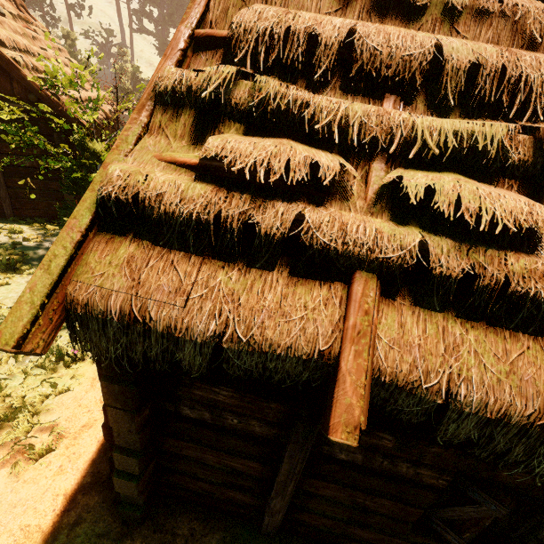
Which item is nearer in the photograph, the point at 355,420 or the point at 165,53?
the point at 355,420

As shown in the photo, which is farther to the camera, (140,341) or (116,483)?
(116,483)

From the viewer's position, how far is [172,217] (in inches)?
80.0

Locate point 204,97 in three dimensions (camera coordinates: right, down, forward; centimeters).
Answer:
(-57, -147, 243)

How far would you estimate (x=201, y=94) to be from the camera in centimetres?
242

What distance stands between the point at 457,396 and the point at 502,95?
2.65m

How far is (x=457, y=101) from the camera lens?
2526 millimetres

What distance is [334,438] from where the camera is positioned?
5.05ft

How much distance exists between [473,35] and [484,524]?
473 centimetres

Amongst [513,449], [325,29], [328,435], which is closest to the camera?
[328,435]

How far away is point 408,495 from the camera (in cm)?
293

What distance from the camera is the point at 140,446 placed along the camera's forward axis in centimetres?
297

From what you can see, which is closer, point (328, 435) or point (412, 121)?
point (328, 435)

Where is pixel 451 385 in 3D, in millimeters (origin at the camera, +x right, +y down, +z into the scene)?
(1122, 711, 1757)

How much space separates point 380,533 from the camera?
3365 mm

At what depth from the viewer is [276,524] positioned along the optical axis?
137 inches

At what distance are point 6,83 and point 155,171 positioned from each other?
11.1m

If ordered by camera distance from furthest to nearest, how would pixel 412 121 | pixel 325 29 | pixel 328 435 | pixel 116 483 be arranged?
1. pixel 116 483
2. pixel 325 29
3. pixel 412 121
4. pixel 328 435

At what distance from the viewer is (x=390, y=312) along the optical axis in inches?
75.6

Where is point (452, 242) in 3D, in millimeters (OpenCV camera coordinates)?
(1213, -200, 1899)

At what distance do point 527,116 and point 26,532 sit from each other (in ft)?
22.3

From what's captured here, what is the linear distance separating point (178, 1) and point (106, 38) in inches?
611

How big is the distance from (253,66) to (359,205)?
5.64 feet
